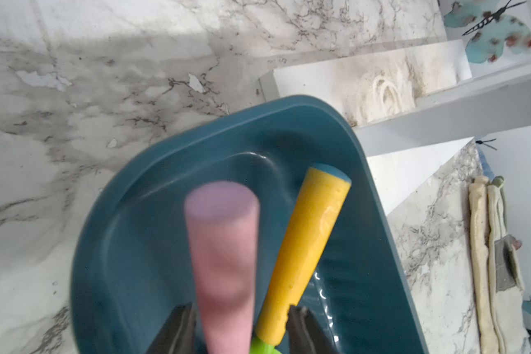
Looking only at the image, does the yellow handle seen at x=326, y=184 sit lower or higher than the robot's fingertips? In the image, the yellow handle seen at x=326, y=184 appears higher than the robot's fingertips.
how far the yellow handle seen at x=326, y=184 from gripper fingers Close to 2.8 inches.
